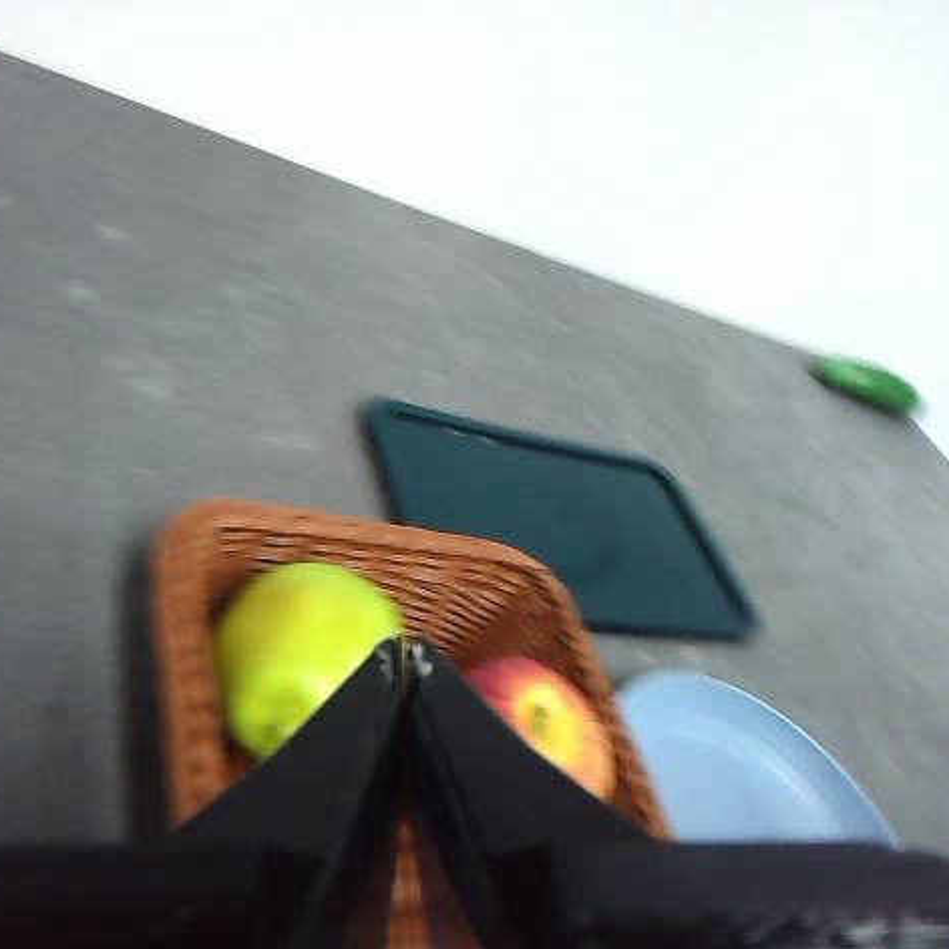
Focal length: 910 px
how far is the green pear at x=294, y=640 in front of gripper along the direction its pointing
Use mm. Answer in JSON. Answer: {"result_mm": 159}
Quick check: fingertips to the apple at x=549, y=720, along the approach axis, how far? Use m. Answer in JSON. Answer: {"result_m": 0.17}
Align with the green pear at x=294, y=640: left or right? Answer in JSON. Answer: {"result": "left"}
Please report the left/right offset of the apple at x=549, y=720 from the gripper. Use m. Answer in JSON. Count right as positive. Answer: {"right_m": 0.05}
